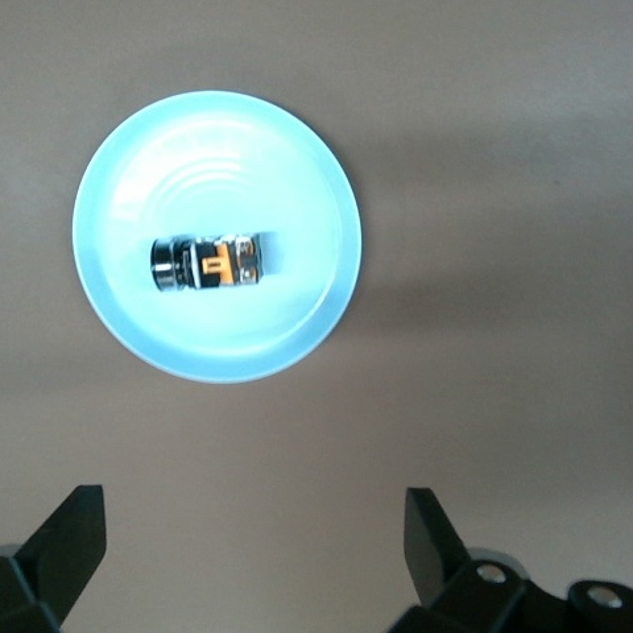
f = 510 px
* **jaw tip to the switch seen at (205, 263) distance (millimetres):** 180
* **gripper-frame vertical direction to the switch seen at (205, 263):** up
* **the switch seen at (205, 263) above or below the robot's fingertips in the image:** above
